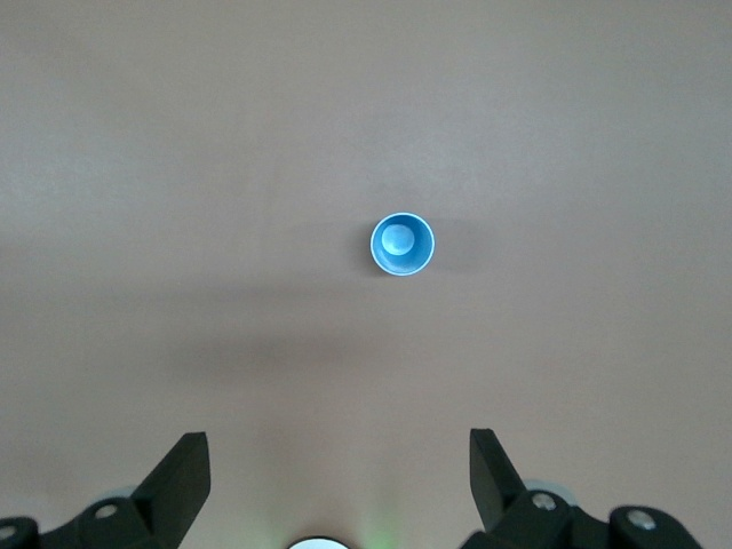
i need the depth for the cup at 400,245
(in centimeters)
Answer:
65 centimeters
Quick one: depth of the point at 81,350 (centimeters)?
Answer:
70 centimeters
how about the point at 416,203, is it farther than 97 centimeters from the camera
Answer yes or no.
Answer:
no
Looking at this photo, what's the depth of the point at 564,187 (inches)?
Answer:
25 inches
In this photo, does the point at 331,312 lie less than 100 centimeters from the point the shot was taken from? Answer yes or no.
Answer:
yes
